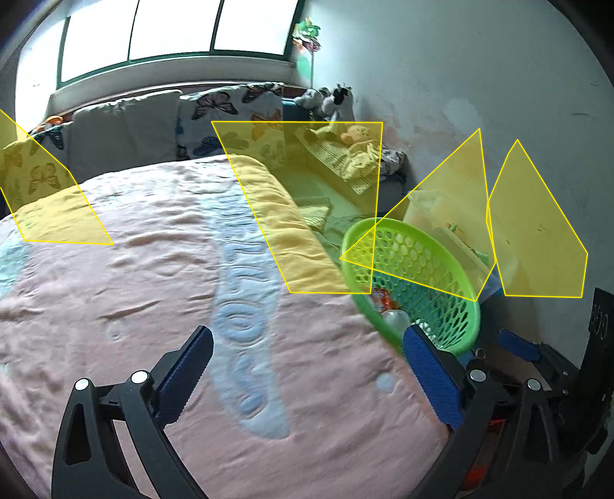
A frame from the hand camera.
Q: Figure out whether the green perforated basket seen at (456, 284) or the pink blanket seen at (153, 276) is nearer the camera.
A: The pink blanket, I think.
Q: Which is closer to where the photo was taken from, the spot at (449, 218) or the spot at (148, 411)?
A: Should be the spot at (148, 411).
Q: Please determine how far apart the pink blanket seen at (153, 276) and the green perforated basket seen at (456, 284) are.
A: About 49.2 cm, straight-line.
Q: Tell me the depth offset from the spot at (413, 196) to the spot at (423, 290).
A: Around -26.4 cm, I think.
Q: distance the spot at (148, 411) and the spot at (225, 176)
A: Looks like 46.0 cm.
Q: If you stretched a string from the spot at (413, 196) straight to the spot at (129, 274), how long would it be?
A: I'd say 79.3 cm.
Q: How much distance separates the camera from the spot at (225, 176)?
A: Roughly 43.7 cm.
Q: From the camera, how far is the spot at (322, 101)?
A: Around 113.9 cm.
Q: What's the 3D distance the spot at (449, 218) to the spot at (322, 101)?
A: About 94.8 cm, straight-line.
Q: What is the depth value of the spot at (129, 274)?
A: Approximately 23.4 cm.
